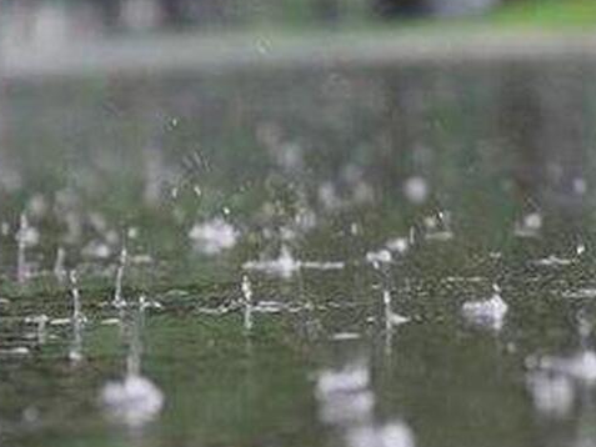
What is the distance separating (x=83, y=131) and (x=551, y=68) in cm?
1149

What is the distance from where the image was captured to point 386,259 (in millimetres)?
12793

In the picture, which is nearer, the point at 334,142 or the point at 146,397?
the point at 146,397

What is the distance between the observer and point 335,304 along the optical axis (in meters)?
11.0

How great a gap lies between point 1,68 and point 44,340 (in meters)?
37.0

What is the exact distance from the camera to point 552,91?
29743 mm

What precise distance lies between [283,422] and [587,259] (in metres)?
4.47

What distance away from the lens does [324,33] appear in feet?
210

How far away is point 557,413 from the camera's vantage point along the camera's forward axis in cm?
809

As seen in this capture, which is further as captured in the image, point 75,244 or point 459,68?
point 459,68

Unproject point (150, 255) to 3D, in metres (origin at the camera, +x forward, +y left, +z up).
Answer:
(13.45, 0.55, -0.12)

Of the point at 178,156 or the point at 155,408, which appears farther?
the point at 178,156

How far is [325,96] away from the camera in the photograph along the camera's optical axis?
31.4 m

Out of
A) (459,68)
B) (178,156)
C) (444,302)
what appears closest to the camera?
(444,302)

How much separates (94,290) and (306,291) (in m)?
0.78

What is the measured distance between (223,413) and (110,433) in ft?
1.10

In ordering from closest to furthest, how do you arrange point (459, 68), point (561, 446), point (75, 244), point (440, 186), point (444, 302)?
point (561, 446) < point (444, 302) < point (75, 244) < point (440, 186) < point (459, 68)

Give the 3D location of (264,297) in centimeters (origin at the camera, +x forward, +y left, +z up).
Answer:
(1137, 11, -23)

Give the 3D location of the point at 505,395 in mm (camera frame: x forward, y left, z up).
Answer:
(8459, -485, -402)

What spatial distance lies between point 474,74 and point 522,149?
611 inches

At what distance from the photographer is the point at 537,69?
1435 inches

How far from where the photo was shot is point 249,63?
145 feet

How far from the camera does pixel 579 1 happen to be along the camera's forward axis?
179ft
